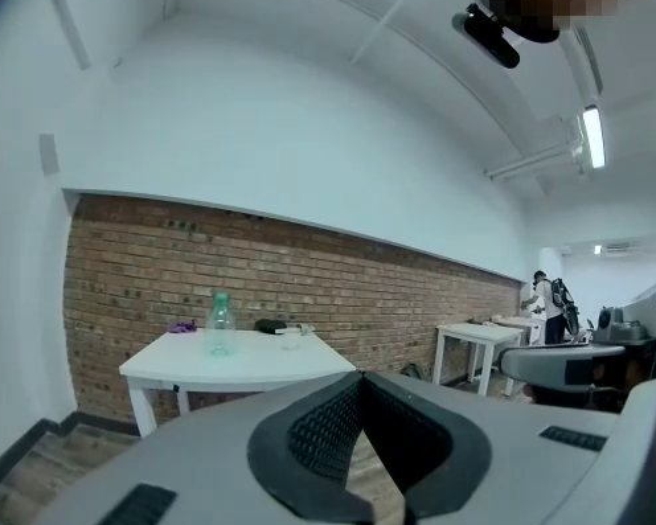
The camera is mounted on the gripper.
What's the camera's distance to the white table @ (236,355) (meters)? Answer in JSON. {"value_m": 0.74}
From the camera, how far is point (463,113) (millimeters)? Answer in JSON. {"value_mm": 1695}
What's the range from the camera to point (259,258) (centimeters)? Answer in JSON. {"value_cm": 120}
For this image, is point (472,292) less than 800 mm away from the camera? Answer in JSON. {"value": false}
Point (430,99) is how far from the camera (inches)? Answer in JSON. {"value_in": 66}
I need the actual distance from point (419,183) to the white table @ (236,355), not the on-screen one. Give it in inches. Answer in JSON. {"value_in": 70}
